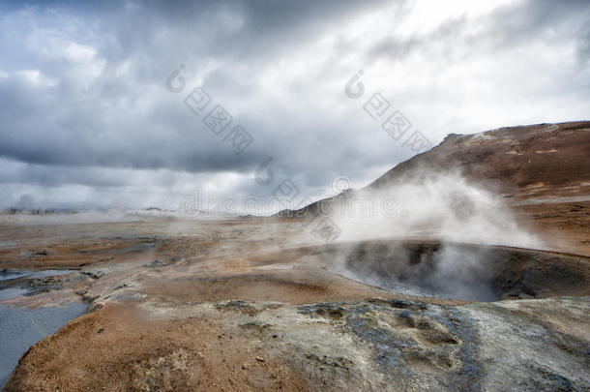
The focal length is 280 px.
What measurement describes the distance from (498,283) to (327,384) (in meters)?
8.54

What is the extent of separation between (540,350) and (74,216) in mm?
95077

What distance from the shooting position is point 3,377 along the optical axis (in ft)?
18.2

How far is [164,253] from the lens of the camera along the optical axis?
63.1ft

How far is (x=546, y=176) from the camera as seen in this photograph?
3425 centimetres

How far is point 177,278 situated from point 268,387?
7713 millimetres

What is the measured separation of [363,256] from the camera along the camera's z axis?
548 inches

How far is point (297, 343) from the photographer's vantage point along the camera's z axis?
5.00 meters

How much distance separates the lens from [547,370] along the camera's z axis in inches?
162

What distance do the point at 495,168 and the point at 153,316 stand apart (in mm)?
47911

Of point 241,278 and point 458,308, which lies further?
point 241,278

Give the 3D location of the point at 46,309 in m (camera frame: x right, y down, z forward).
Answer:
(-8.13, 3.71, 9.29)

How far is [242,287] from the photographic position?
9.30 m

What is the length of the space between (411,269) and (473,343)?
7646 millimetres

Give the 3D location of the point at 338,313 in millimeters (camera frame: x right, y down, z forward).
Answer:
(949, 2581, 6254)

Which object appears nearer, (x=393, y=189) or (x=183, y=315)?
(x=183, y=315)

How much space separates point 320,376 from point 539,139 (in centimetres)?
5585

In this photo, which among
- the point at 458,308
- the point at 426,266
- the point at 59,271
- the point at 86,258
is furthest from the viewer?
the point at 86,258

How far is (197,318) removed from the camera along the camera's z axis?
647 cm

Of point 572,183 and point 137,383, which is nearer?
point 137,383

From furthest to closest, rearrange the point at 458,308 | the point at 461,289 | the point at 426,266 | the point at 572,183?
1. the point at 572,183
2. the point at 426,266
3. the point at 461,289
4. the point at 458,308

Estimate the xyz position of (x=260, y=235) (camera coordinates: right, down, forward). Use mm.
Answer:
(-3444, 3977, 28438)

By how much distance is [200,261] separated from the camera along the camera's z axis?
1419 centimetres
